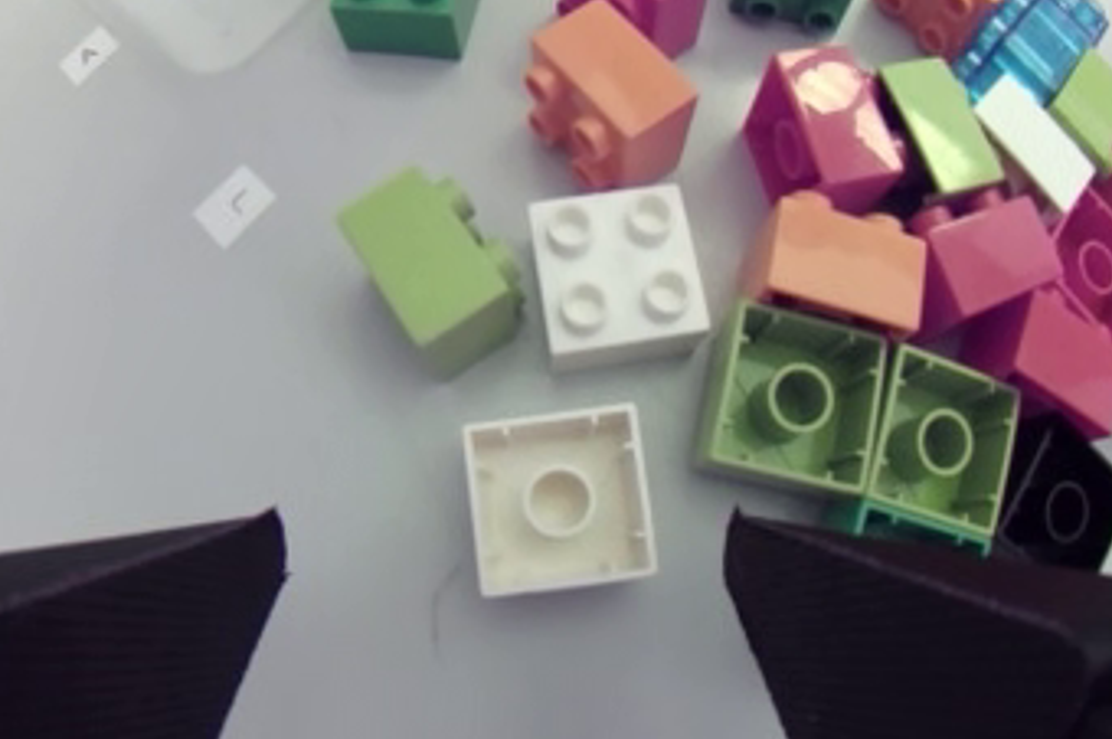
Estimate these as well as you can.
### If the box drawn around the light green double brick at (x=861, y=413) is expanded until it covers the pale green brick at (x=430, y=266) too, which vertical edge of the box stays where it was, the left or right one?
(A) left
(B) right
B

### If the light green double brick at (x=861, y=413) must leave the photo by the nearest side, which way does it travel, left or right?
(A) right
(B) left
A

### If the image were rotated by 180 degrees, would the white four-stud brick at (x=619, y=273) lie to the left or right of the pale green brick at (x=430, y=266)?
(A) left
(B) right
A

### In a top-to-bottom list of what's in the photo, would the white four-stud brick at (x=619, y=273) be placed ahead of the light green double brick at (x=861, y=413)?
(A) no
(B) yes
B

